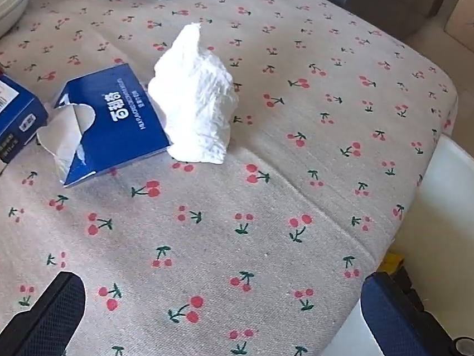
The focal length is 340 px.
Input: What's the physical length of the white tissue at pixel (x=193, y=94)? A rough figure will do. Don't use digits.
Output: Seventy-five millimetres
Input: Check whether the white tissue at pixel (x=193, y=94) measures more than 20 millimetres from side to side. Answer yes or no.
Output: Yes
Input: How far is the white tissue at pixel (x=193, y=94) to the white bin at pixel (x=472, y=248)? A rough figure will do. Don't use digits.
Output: Four hundred four millimetres
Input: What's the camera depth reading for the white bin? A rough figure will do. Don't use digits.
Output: Three hundred fifty-three millimetres
